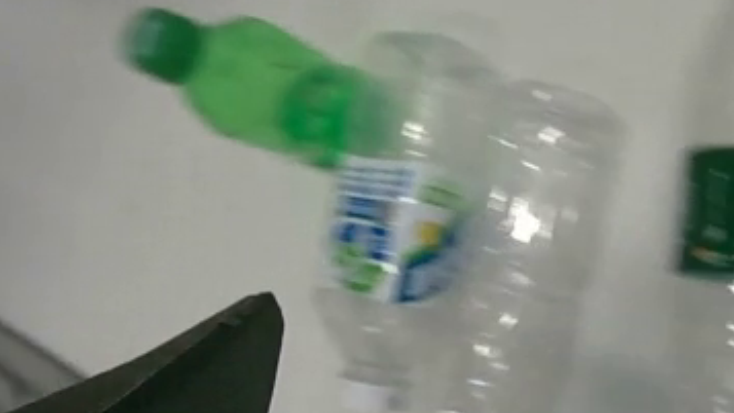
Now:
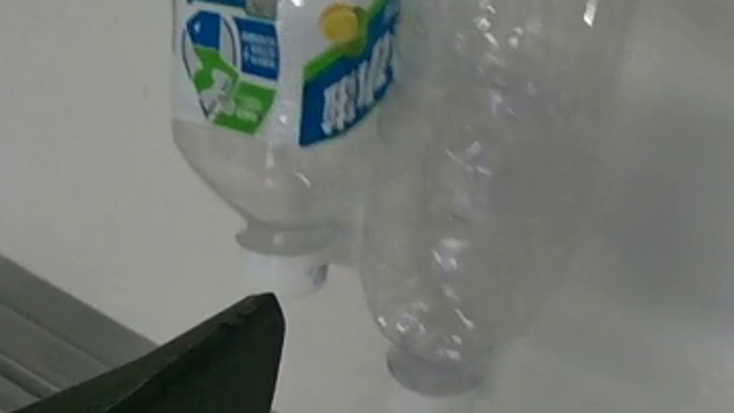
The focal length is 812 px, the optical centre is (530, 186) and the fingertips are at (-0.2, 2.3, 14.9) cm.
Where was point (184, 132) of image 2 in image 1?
[320, 294]
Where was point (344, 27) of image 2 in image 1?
[429, 235]
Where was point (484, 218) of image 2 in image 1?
[504, 352]
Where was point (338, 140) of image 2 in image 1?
[417, 303]
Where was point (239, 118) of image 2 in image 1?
[358, 283]
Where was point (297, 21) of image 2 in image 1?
[401, 227]
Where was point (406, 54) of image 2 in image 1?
[463, 259]
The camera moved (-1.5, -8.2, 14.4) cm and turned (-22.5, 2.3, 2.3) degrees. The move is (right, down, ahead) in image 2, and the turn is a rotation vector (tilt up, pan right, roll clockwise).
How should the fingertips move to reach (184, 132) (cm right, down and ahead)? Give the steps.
In image 1: (320, 294)
Lens distortion: small
Without the rotation = (320, 294) rotated by (22.5, -2.3, -2.3) degrees = (277, -21)
Disparity in y = -21 − 132 = -153 px
Pixels from centre = -21 − 186 = -207 px
Depth = (focal length × move down − pixels from centre × move ahead) / disparity = (812 × (-8.2) − (-207) × 14.4) / (-153) = (-6658.4 − (-2980.8)) / (-153) = -3677.6 / (-153) = 24.0 cm
Right of the camera = (x − centre x) × depth / focal length = (184 − 530) × 24.0 / 812 = -10.2 cm
Down from the camera = (y − centre y) × depth / focal length = (132 − 186) × 24.0 / 812 = -1.6 cm
Offset = (right, down, depth) − fingertips = (-10.2, -1.6, 24.0) − (-0.2, 2.3, 14.9) = (-10.0, -3.9, 9.1) cm
Between the fingers? no
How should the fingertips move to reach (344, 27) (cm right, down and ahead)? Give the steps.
In image 1: (429, 235)
Lens distortion: small
Without the rotation = (429, 235) rotated by (22.5, -2.3, -2.3) degrees = (384, -90)
Disparity in y = -90 − 27 = -117 px
Pixels from centre = -90 − 186 = -276 px
Depth = (focal length × move down − pixels from centre × move ahead) / disparity = (812 × (-8.2) − (-276) × 14.4) / (-117) = (-6658.4 − (-3974.4)) / (-117) = -2684 / (-117) = 22.9 cm
Right of the camera = (x − centre x) × depth / focal length = (344 − 530) × 22.9 / 812 = -5.2 cm
Down from the camera = (y − centre y) × depth / focal length = (27 − 186) × 22.9 / 812 = -4.5 cm
Offset = (right, down, depth) − fingertips = (-5.2, -4.5, 22.9) − (-0.2, 2.3, 14.9) = (-5.0, -6.8, 8.0) cm
Between the fingers? no
